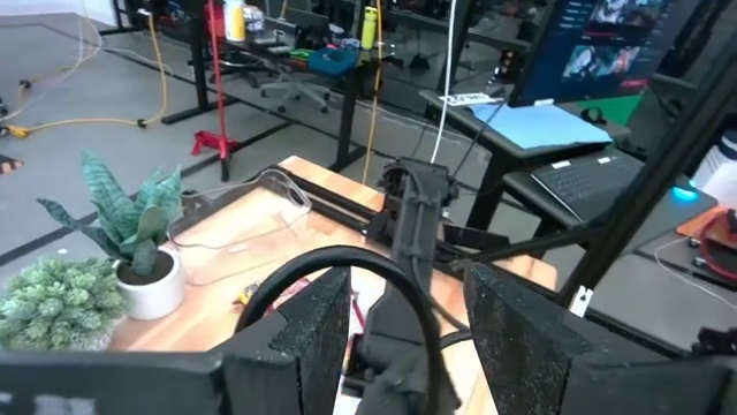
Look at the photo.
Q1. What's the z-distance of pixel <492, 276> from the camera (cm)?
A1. I'd estimate 9.4 cm.

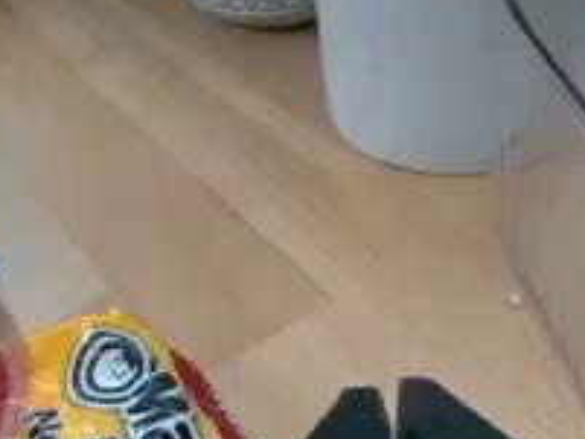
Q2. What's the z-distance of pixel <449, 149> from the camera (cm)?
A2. I'd estimate 30.2 cm.

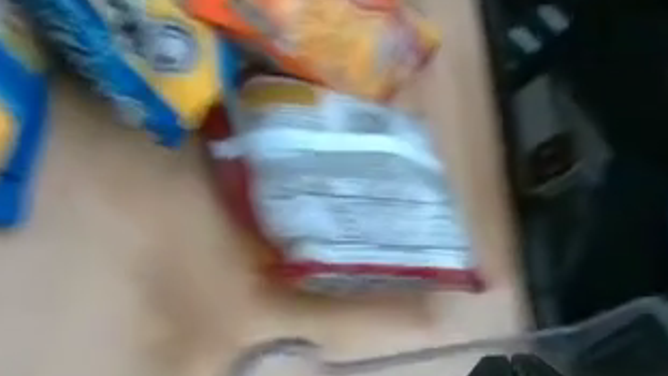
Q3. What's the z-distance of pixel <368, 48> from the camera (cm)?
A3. I'd estimate 37.7 cm.

